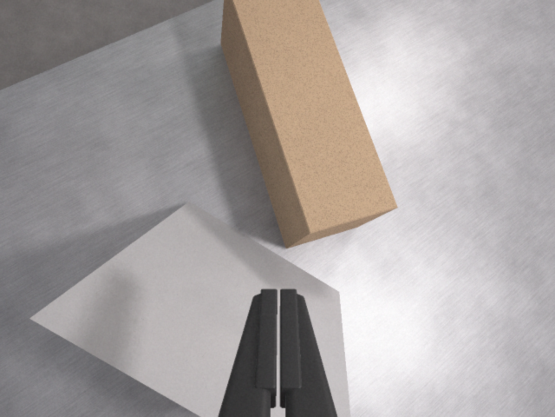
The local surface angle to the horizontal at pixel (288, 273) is 56°.
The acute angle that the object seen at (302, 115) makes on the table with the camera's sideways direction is 72°.
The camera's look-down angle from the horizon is 72°.
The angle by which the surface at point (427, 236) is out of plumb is 90°.
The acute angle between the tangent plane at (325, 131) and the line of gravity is 90°.
